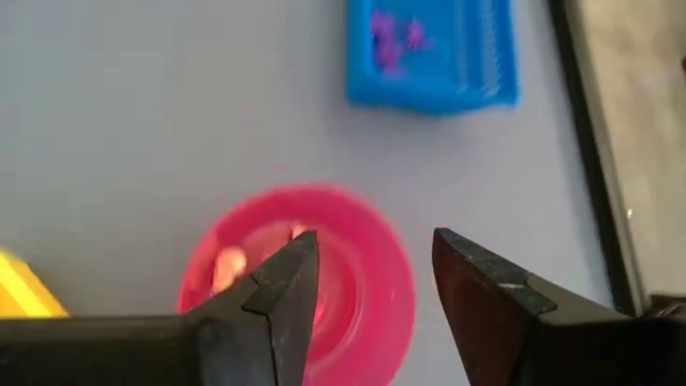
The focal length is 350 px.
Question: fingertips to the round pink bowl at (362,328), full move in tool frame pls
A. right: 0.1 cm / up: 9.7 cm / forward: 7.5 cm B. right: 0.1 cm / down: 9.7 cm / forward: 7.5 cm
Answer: B

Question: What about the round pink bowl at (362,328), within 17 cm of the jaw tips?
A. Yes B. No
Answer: A

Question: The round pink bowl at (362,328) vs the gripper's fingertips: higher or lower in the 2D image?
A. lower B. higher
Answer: A

